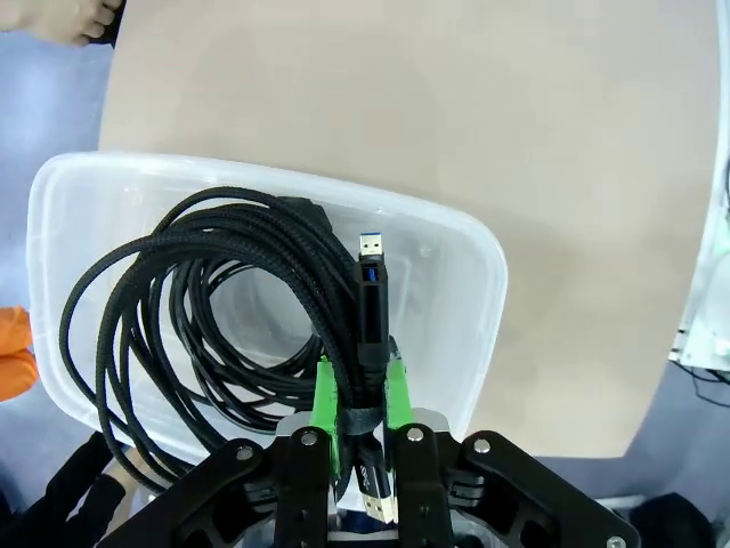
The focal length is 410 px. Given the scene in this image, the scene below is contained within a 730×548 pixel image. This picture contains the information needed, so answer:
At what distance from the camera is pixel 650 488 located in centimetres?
144.9

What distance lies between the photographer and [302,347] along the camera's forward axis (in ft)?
1.16

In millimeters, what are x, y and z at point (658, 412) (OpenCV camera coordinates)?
(1231, 549, 1353)

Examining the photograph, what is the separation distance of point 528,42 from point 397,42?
110 millimetres

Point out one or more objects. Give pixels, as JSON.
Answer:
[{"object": "coiled black cable", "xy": [217, 303]}, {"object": "clear tub", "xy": [456, 298]}]

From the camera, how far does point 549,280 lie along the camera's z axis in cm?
33.1

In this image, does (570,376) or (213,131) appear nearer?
(213,131)

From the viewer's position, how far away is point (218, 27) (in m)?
0.30

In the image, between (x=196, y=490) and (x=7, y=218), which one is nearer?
(x=196, y=490)

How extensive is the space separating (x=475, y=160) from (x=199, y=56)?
0.830 feet

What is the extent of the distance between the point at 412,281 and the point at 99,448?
4.626ft

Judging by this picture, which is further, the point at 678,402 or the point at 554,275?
the point at 678,402

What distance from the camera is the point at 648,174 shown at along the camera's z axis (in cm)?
30.1

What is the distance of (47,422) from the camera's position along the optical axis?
1.50m

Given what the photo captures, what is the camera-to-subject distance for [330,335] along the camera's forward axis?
13.7 cm

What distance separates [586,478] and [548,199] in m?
1.69

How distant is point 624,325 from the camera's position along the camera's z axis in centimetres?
33.6

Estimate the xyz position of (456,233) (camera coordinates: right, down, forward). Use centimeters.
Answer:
(5.1, -2.6, 22.2)
